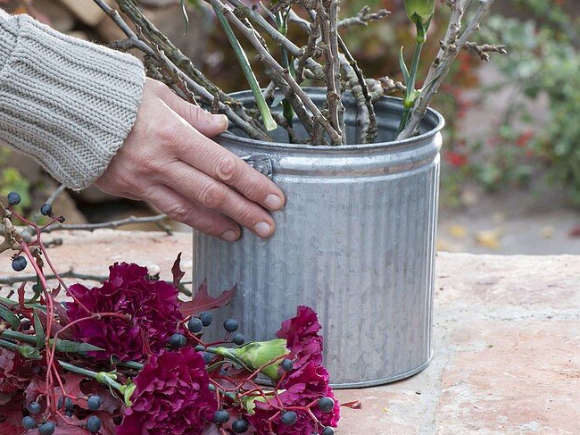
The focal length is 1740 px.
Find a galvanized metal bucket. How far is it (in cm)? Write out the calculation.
Position in the image: (340, 246)
Endpoints: (335, 382), (381, 99)
Span in the image = √((381 - 335)² + (382 - 99)²) = 287 px
Actual span ≈ 18.8 cm
Depth = focal length × actual span / span in the image = 1740 × 18.8 / 287 = 114.0 cm
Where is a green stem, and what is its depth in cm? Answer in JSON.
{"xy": [218, 13], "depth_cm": 115.4}
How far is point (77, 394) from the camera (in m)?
1.069
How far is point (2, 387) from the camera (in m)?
1.096
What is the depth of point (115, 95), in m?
1.113
